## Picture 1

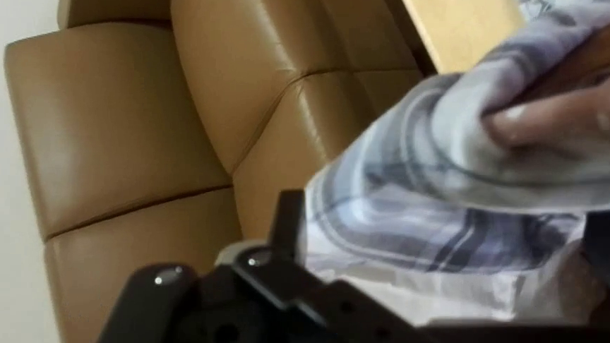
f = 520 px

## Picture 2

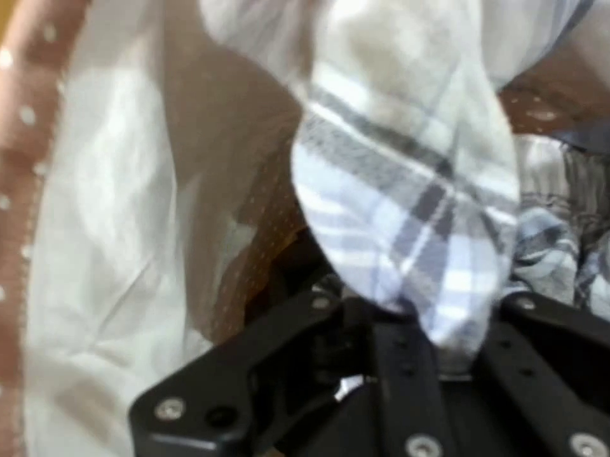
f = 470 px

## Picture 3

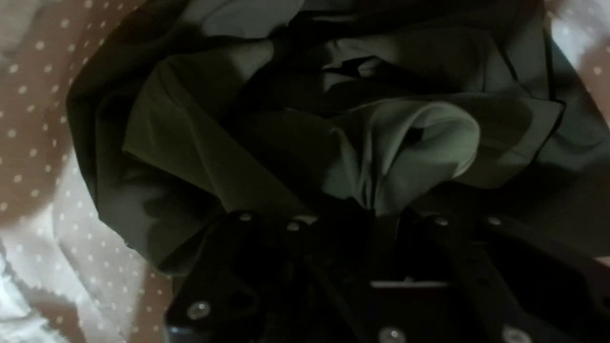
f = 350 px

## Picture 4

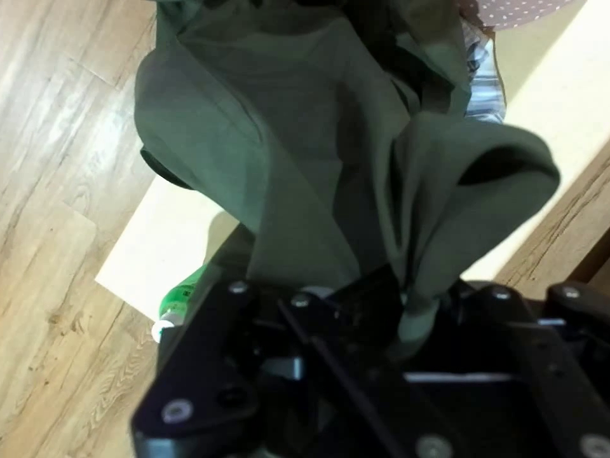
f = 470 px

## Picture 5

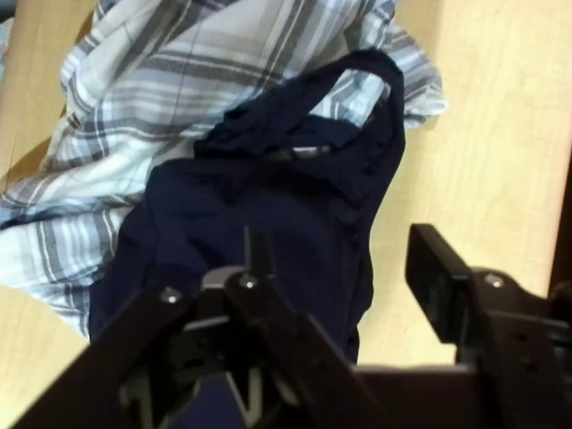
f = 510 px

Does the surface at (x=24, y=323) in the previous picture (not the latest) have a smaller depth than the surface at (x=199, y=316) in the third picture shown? no
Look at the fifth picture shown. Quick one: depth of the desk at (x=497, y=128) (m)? 0.46 m
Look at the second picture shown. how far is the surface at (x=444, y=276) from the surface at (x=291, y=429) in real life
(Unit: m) 0.05 m
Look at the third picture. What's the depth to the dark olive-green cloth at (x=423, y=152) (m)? 0.14 m
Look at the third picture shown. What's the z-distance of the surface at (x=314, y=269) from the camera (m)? 0.09 m
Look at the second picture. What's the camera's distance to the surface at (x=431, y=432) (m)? 0.07 m
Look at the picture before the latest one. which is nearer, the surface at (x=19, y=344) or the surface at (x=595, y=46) the surface at (x=595, y=46)
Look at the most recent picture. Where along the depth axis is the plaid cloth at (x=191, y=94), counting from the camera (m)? 0.31 m
